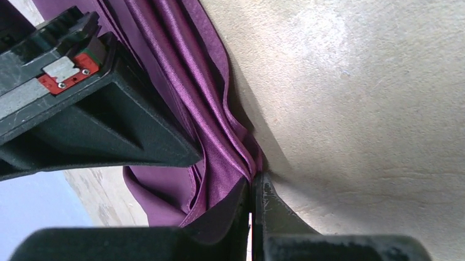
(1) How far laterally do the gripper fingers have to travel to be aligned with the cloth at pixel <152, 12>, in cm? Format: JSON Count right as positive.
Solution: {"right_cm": -5.7}
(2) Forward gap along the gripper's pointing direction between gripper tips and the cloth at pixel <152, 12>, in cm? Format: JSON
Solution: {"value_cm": 6.8}
